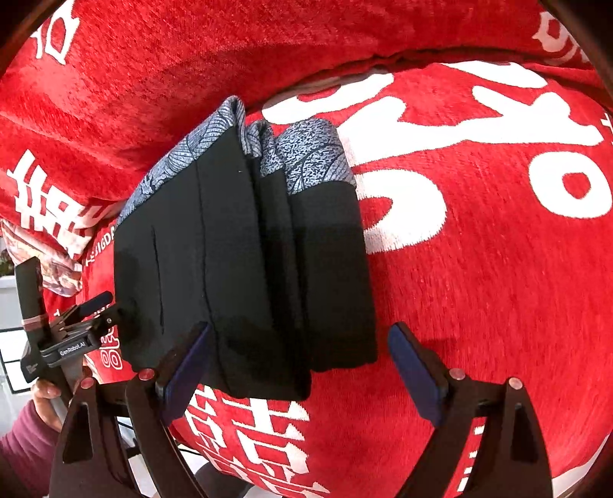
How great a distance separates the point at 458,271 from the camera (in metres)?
0.127

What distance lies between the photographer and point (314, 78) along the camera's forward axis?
0.182 metres

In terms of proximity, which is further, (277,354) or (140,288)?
(140,288)

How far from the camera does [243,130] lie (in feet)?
0.437

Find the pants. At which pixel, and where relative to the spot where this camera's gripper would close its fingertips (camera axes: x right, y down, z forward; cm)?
(245, 268), offset (-3.1, -3.2, -0.4)

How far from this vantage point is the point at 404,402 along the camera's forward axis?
13.3 cm

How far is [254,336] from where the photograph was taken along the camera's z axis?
122mm

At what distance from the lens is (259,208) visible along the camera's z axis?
0.139 m

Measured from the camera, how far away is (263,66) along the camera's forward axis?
145 millimetres

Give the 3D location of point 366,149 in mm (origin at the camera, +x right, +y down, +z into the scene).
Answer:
(50, -85, 162)

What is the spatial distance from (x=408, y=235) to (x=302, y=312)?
0.085m

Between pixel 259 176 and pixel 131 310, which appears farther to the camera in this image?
pixel 131 310

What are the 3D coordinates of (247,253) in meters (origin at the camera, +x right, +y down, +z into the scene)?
(-0.029, -0.004, 0.125)

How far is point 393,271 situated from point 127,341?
0.276 m

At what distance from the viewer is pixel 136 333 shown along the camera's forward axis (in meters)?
0.193

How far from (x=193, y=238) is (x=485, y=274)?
19.2 cm

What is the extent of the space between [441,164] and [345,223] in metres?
0.087

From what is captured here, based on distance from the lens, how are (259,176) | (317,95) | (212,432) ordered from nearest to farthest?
1. (259,176)
2. (317,95)
3. (212,432)
